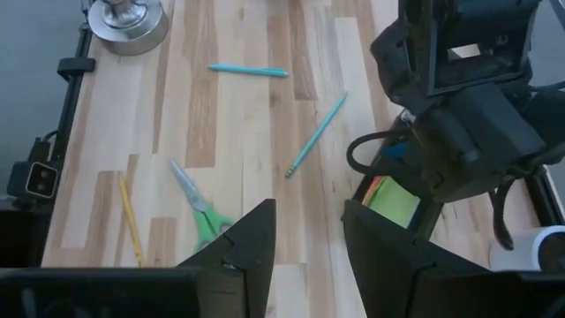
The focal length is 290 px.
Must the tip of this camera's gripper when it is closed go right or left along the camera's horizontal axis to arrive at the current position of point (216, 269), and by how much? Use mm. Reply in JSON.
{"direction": "left", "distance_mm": 24}

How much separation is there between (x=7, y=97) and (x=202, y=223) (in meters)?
1.656

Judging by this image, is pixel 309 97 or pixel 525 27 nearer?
pixel 525 27

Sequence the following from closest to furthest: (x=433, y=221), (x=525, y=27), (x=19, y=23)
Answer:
(x=525, y=27)
(x=433, y=221)
(x=19, y=23)

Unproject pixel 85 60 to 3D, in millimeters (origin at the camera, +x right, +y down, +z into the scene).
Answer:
(-345, -174, 493)

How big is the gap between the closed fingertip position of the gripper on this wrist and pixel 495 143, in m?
0.148

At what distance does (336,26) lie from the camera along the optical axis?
0.551 m

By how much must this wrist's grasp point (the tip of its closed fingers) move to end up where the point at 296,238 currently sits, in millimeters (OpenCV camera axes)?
(8, 93, 305)

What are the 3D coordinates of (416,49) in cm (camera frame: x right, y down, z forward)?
(9.2, -7.8, 19.8)

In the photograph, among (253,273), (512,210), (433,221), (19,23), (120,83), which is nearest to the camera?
(253,273)

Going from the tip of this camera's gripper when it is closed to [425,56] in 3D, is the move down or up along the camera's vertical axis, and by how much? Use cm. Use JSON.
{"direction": "up", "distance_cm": 8.9}

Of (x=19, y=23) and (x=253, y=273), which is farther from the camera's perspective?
(x=19, y=23)

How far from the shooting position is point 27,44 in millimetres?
1517

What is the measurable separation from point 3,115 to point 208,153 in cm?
156.3

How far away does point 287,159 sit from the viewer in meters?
0.455

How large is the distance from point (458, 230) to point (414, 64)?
1.080 feet

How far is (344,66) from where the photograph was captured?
0.520m

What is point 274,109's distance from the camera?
0.484 meters

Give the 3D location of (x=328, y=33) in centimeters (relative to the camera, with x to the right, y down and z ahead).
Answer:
(8.7, -24.4, 54.5)

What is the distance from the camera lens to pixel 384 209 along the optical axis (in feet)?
1.361

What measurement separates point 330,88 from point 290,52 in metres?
0.104

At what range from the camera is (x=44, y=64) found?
4.849ft

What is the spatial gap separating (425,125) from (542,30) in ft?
7.325

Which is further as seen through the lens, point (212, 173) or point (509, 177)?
point (212, 173)

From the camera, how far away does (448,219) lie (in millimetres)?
431

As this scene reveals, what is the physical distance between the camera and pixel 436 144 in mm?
208

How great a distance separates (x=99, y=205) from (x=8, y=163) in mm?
1325
